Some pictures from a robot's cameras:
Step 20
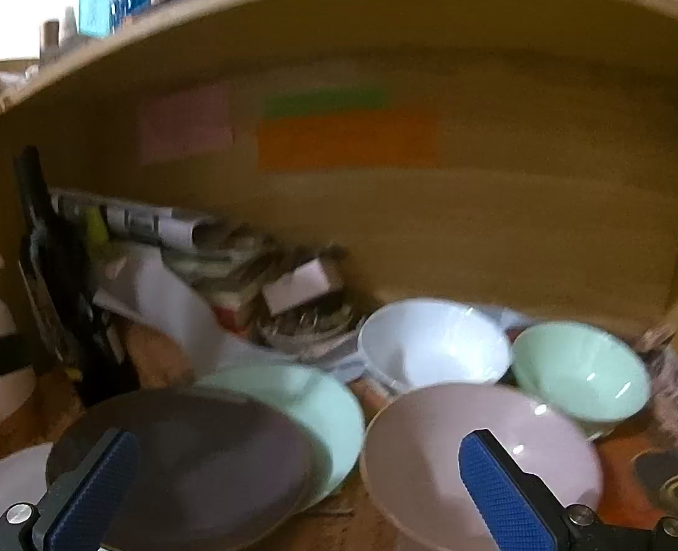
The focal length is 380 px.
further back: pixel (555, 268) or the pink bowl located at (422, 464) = pixel (555, 268)
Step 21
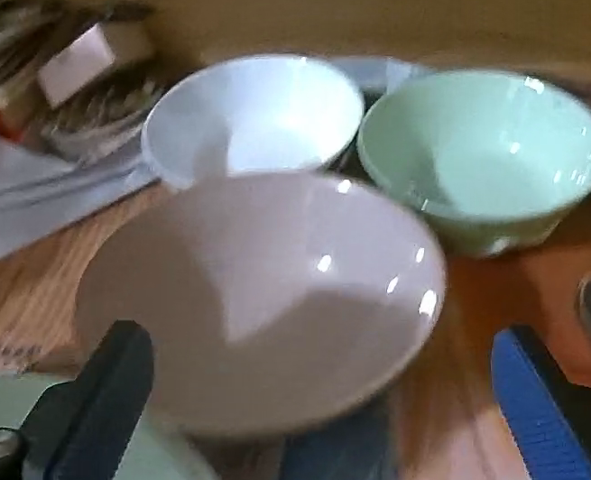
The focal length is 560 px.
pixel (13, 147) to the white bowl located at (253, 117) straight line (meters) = 0.198
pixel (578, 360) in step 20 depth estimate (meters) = 0.337
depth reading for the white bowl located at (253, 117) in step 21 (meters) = 0.406
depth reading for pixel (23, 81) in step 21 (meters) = 0.391
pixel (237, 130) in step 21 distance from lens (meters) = 0.410
